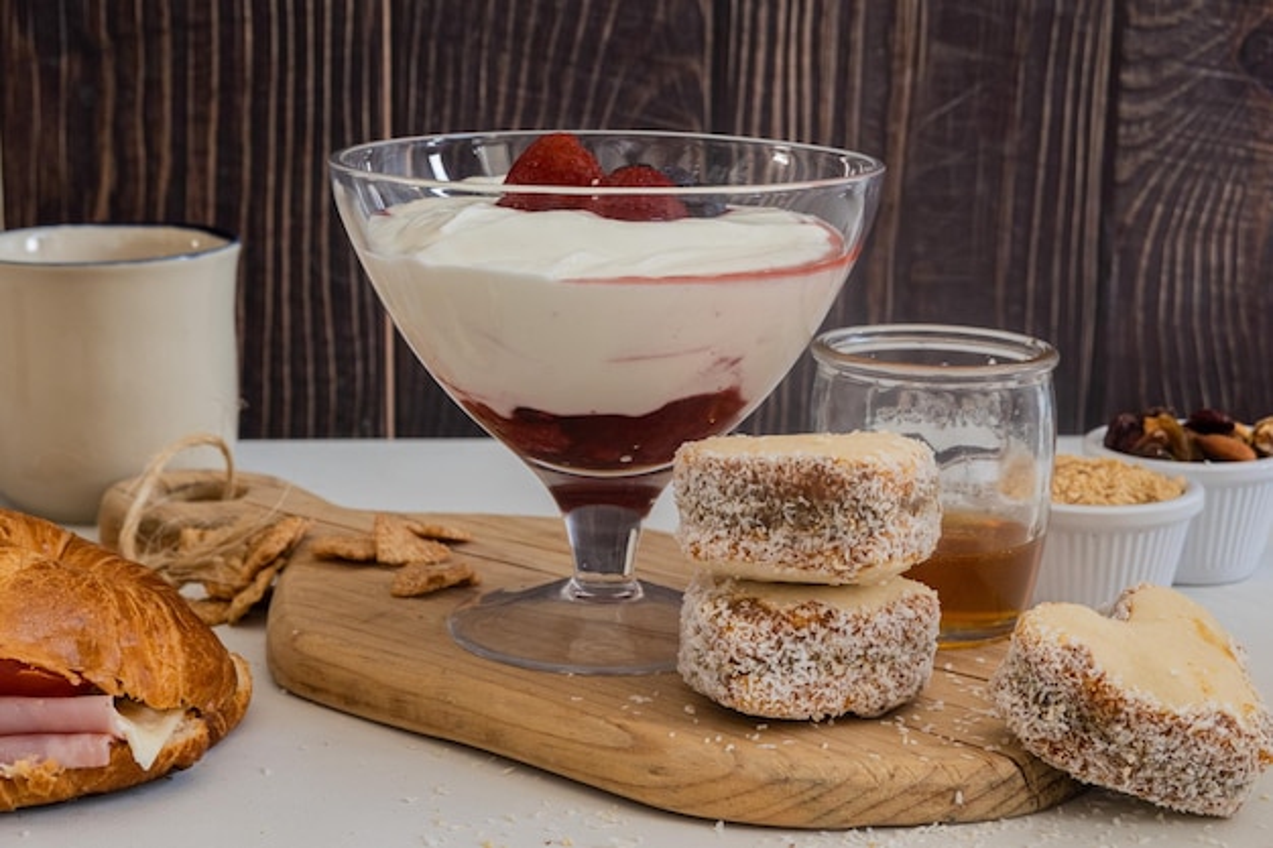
(1) Estimate the camera's range to the twine rope coil.
Solution: 33.1 inches
(2) Compare the depth of the spot at pixel (47,297) and the stacked alfajor cookie near (808,572). Which is farther?
Solution: the spot at pixel (47,297)
(3) Give the depth of the white ceramic bowl near (1113,548) relative to the camera.
Solution: 32.8 inches
(4) Measure the red strawberry near (552,171) to the stacked alfajor cookie near (808,572), straight line.
Solution: 5.0 inches
(5) distance camera the red strawberry near (552,171)
Solution: 29.0 inches
(6) Tell me how far into the scene the wooden cutting board sits, measured from the camera.
Solution: 27.7 inches
(7) What's the depth to the glass dessert goblet?
Solution: 27.9 inches
(8) How far does the spot at pixel (838,592) lie from the point of view of this shot?
Solution: 27.3 inches
